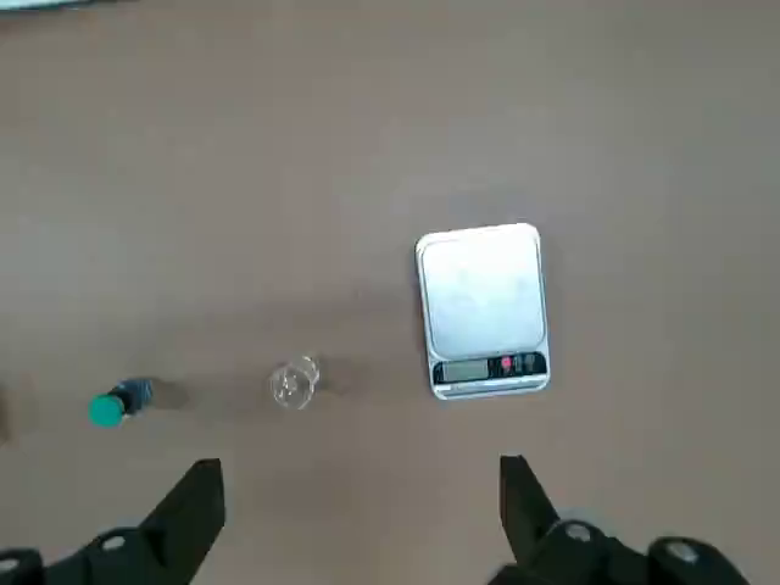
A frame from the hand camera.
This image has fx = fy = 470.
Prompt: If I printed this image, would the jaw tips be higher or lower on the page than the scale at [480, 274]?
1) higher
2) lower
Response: 2

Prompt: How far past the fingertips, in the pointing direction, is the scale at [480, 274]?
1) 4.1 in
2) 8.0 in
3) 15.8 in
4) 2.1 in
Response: 3

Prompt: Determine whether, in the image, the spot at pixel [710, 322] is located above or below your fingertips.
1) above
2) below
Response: 1

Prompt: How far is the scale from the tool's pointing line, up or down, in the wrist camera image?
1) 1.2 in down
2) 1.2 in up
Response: 2

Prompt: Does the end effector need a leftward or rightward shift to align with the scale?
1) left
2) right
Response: 2

